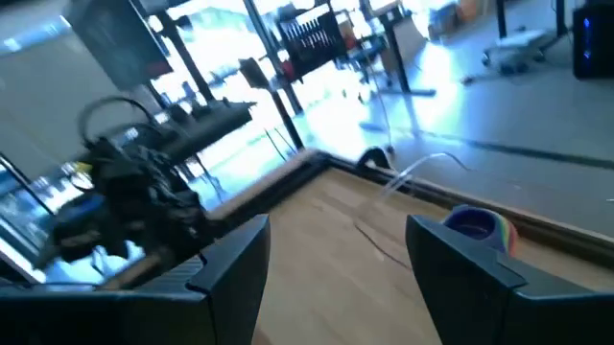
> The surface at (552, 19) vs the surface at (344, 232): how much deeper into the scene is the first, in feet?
7.5
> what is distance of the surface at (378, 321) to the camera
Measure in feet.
1.2
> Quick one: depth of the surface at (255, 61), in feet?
9.4
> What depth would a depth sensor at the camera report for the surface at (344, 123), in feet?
11.0
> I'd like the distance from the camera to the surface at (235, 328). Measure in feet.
0.2
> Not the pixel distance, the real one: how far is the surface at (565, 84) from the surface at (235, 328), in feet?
9.7
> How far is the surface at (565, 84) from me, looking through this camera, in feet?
7.4
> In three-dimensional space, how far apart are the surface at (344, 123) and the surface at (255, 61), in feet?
3.6
